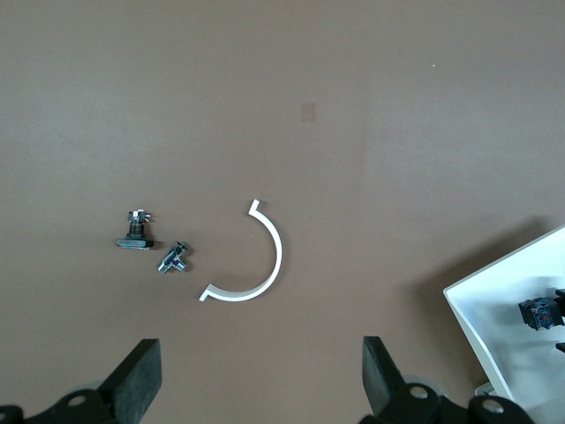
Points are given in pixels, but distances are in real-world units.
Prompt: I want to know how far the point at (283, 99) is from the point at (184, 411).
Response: Roughly 57.5 cm in a straight line.

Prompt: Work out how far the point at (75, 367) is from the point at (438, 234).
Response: That's roughly 67.9 cm.

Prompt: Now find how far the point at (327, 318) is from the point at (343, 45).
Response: About 45.2 cm.

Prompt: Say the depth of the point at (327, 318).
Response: Depth: 59.3 cm.

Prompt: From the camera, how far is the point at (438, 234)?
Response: Looks like 57.4 cm.

